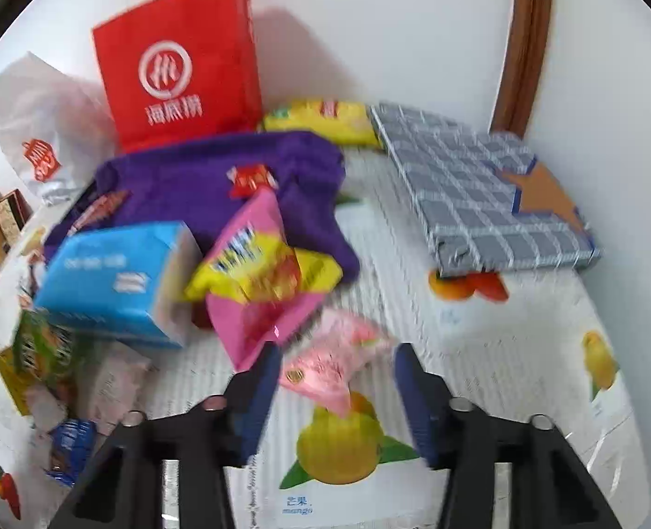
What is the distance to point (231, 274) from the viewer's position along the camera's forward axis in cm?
16.6

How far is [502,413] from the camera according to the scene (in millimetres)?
152

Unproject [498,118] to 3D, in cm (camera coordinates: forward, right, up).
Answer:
(43.4, 33.6, 29.3)

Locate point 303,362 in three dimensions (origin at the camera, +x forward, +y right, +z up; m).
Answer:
(0.165, -0.013, -0.059)

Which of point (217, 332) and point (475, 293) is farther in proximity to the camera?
point (475, 293)

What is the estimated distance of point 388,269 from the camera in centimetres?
23.8

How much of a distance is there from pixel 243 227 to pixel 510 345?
22.1 cm

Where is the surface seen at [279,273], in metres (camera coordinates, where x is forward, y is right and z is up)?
(0.180, -0.029, -0.006)

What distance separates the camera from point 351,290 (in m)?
0.23

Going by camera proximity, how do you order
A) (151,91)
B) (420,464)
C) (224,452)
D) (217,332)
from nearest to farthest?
(224,452) → (420,464) → (217,332) → (151,91)

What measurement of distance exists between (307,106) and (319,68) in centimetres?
9.1

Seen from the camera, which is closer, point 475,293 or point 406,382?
point 406,382

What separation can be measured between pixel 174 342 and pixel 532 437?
0.21m

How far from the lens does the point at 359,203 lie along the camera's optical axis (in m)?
0.30

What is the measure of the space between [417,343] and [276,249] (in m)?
0.12

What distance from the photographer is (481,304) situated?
212 millimetres

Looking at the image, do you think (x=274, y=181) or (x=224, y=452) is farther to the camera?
(x=274, y=181)

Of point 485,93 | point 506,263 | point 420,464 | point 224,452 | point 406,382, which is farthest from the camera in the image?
point 485,93

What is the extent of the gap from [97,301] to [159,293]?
0.178 feet

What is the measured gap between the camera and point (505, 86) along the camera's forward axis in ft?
1.26

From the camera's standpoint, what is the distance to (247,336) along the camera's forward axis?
0.18m

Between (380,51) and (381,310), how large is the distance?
430 millimetres

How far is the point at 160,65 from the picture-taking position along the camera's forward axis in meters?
0.27
